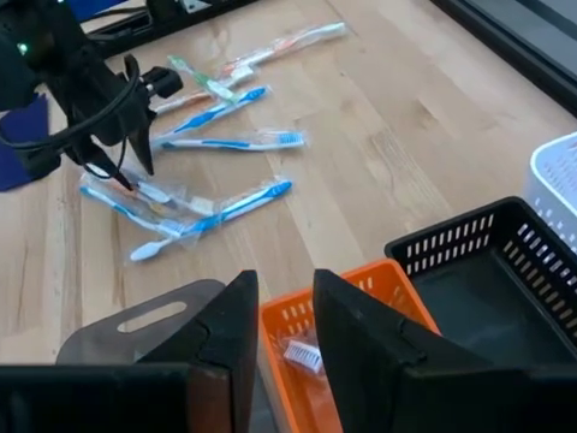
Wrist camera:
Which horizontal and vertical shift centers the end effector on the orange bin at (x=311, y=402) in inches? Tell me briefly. 1.6 inches to the right and 7.1 inches down.
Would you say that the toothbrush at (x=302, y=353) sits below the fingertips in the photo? Yes.
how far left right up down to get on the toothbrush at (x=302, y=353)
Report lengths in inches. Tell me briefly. Go 1.2 inches to the right and 5.5 inches down.
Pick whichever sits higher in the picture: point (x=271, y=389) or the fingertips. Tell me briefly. The fingertips are higher in the picture.
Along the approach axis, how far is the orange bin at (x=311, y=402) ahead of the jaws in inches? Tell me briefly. The orange bin at (x=311, y=402): 5.2 inches.
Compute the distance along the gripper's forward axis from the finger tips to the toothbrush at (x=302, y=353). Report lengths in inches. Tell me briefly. That'd be 5.5 inches.
